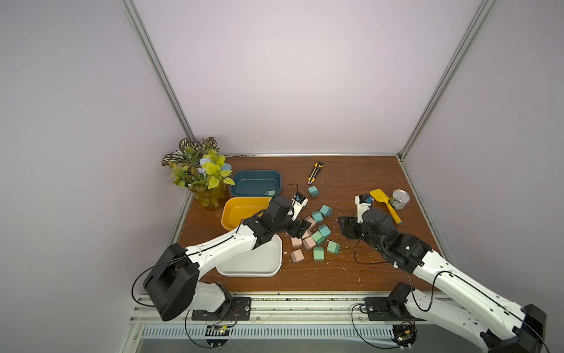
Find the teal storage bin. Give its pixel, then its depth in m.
(247, 182), 1.105 m
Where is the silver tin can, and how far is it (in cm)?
(399, 197), 97.5 cm
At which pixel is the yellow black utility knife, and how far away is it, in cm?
(317, 166), 115.6 cm
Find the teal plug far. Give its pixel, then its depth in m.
(313, 191), 1.041 m
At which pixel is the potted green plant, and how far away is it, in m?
(201, 169), 0.826 m
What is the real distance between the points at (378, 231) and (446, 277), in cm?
16.2
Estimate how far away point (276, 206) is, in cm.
63.0
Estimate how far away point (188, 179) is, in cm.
89.1
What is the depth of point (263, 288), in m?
0.803
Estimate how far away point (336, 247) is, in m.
0.864
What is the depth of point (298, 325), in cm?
72.2
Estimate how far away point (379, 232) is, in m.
0.556
